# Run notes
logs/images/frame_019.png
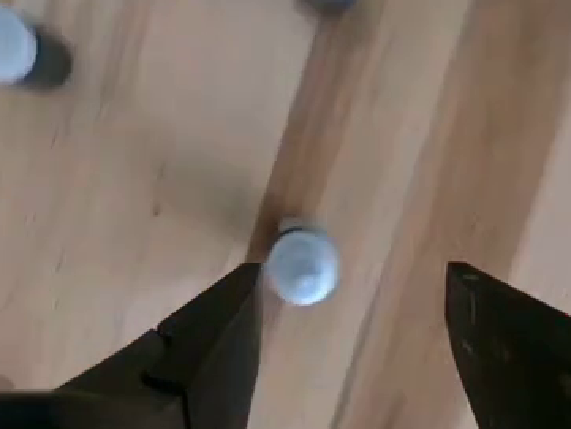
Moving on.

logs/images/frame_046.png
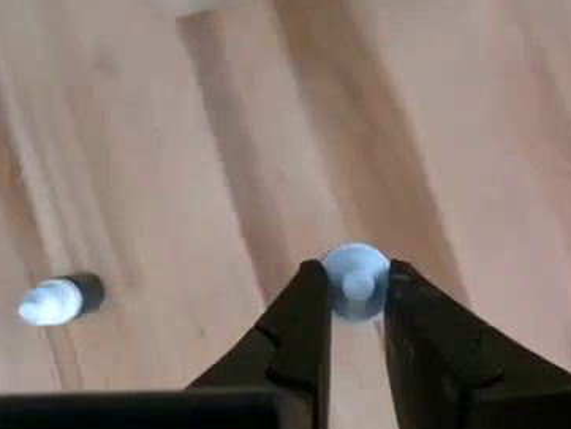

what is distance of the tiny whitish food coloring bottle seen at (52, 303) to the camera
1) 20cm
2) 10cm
1)

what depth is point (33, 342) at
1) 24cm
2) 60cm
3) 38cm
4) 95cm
1)

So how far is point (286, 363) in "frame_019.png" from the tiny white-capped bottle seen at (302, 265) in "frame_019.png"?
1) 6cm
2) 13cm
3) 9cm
1)

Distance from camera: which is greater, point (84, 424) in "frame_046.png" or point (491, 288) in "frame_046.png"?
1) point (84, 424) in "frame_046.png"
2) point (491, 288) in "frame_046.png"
2)

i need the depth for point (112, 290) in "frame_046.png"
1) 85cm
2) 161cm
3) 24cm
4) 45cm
3)

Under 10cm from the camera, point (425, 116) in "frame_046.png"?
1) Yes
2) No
2)

